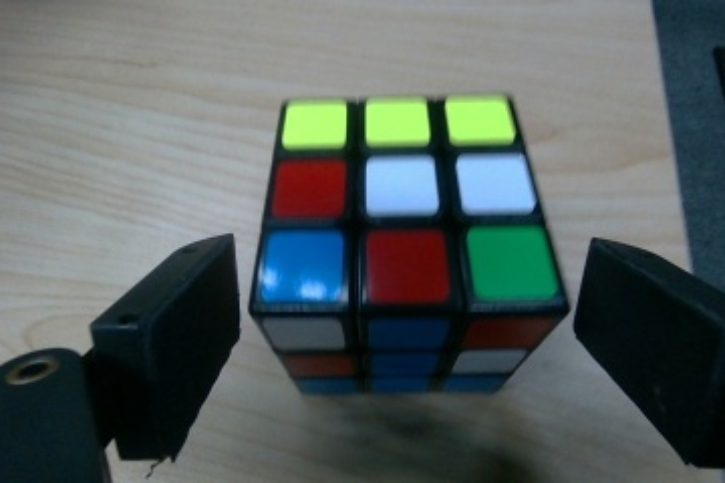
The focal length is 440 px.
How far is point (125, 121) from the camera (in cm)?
18.7
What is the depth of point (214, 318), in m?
0.08
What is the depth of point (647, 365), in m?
0.07
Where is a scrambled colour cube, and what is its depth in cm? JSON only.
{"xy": [405, 242], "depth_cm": 7.5}
